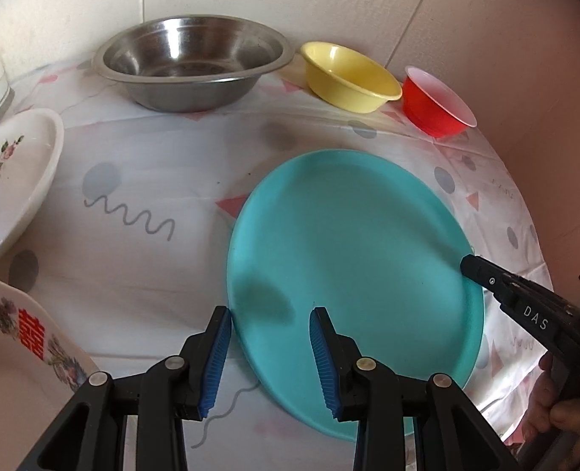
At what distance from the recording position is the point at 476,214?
0.24 metres

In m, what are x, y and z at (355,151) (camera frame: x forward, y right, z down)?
(0.199, 0.054, -0.068)

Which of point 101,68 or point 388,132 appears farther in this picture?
point 388,132

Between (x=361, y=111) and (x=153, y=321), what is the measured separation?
260 mm

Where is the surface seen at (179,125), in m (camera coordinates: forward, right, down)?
(0.177, -0.084, -0.087)

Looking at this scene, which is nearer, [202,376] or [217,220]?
[202,376]

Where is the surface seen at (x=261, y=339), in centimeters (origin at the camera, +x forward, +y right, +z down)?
(12.4, -1.4, 5.2)

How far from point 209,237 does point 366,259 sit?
0.10 m

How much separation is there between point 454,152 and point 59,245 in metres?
0.41

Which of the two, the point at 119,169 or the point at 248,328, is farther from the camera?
the point at 119,169

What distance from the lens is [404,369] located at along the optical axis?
0.456 feet

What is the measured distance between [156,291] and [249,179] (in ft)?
0.30

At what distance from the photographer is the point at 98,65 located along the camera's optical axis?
12.5cm

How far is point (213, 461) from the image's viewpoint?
8.8 centimetres

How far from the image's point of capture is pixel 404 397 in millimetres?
64

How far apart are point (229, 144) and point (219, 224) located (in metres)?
0.07

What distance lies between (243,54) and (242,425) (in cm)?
30.4

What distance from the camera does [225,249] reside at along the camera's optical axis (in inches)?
5.65

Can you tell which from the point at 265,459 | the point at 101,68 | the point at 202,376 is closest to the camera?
the point at 202,376

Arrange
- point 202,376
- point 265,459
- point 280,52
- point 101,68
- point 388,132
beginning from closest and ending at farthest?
point 202,376, point 265,459, point 101,68, point 280,52, point 388,132

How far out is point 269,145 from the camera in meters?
0.19

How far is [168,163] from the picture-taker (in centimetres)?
15.9

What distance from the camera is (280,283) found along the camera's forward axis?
14.2 cm
